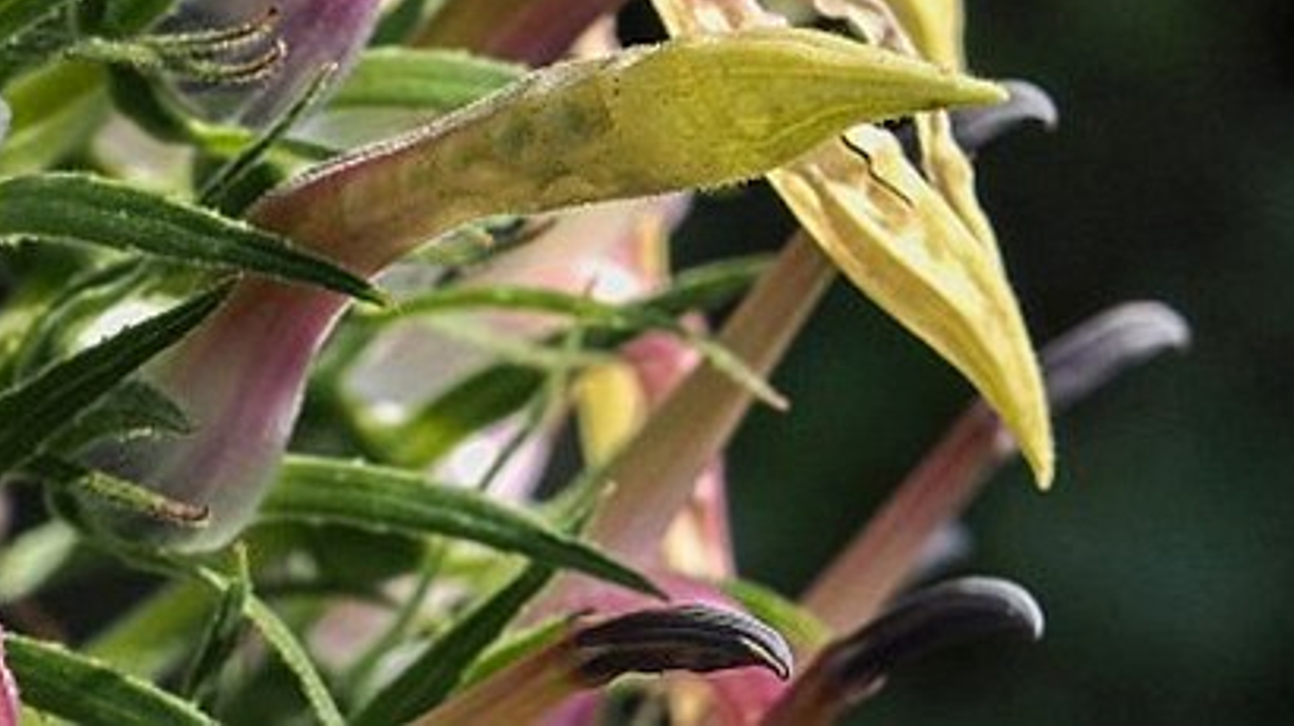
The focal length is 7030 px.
1. Guess how far the spot at pixel 512,153 is from the lens. A rough figure will do. Answer in a sentence.
Along the camera's viewing axis, the spot at pixel 512,153 is 0.25 m out.
2. Guess how far the curved flower tube at pixel 500,175 is from the lens. A rough figure will do. Answer in a sentence.
Along the camera's viewing axis, the curved flower tube at pixel 500,175 is 0.25 m out.
3. Guess how far the spot at pixel 885,260 is from the lens. A rough figure will do. Answer in a sentence.
Along the camera's viewing axis, the spot at pixel 885,260 is 0.25 m out.
